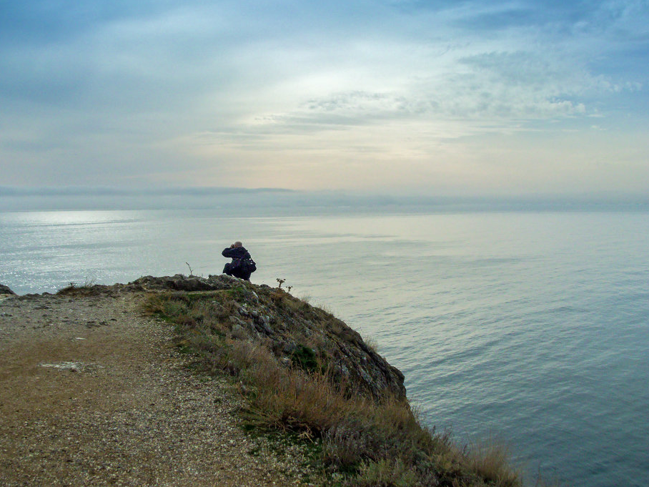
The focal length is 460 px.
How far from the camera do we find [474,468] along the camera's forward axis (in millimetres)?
6823

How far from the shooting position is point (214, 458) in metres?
5.91

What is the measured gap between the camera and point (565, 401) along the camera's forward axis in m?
19.6

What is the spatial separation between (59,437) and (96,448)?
0.64 metres

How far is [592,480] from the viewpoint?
13.9 m

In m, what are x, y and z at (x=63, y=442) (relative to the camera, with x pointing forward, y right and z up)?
(6.06, -3.49, -2.66)

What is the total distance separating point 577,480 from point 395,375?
6687mm

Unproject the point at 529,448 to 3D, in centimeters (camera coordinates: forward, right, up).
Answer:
(1578, 684, -688)

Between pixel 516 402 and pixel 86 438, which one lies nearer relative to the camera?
pixel 86 438

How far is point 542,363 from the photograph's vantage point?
79.0 feet

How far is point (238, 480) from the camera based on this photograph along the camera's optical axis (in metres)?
5.49

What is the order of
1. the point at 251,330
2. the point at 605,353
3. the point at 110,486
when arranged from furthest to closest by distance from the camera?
1. the point at 605,353
2. the point at 251,330
3. the point at 110,486

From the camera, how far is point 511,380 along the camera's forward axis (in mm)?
21901

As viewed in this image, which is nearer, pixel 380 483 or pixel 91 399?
pixel 380 483

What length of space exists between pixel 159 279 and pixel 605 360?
73.7 feet

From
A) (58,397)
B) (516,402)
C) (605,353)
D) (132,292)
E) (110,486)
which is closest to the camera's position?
(110,486)

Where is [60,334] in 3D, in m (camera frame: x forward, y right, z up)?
(11.15, -6.51, -2.24)

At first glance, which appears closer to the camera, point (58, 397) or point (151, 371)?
point (58, 397)

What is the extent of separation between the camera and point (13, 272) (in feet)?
150

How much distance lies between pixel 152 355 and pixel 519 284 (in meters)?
42.7

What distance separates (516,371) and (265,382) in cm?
1825

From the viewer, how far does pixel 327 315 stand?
18.4 metres

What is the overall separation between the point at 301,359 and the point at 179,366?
4181 mm
